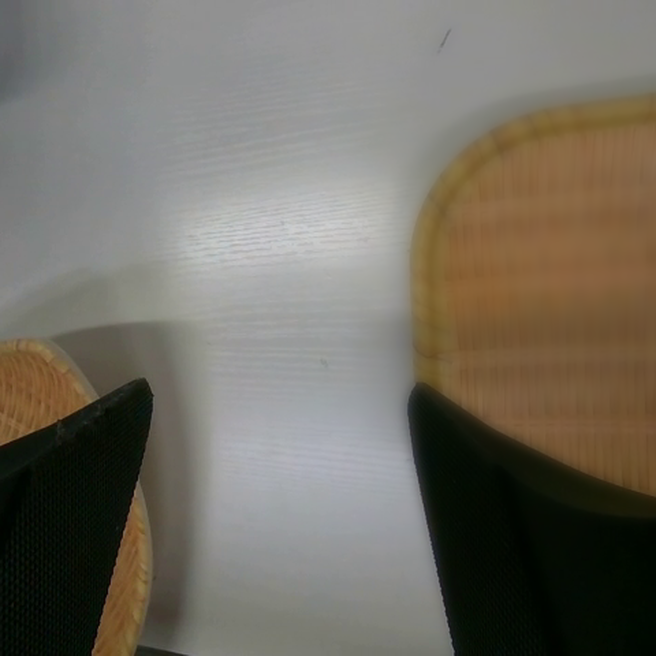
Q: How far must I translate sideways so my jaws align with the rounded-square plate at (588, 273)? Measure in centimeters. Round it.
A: I need to move sideways to line up with the rounded-square plate at (588, 273), and the move is 12 cm right.
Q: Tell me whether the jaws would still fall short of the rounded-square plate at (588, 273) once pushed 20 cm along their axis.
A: no
